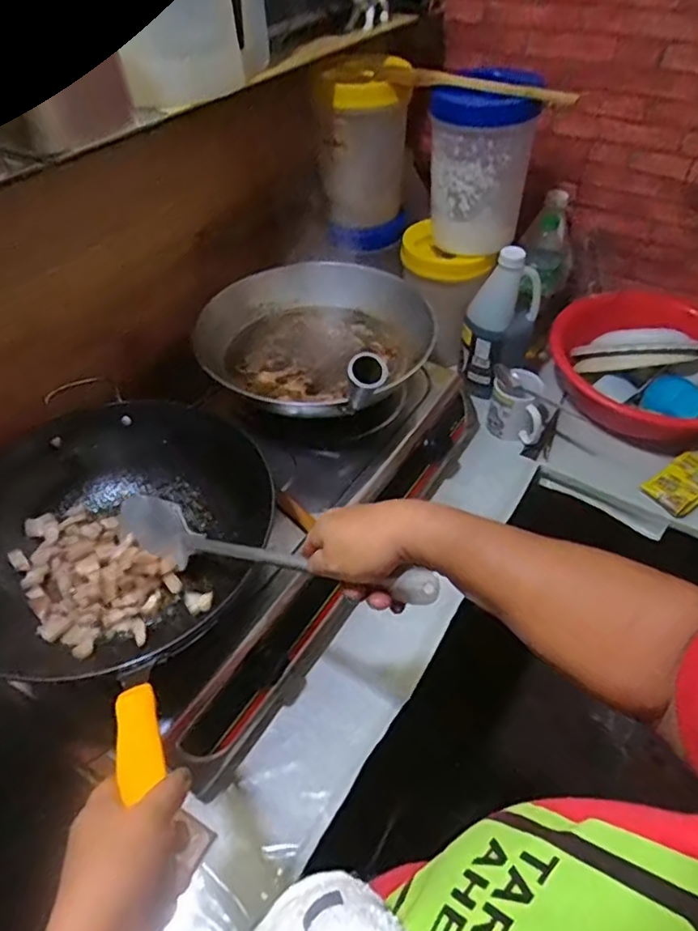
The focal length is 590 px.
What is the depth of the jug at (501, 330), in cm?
100.6
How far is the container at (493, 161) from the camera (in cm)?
94.7
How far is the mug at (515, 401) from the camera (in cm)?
101.7
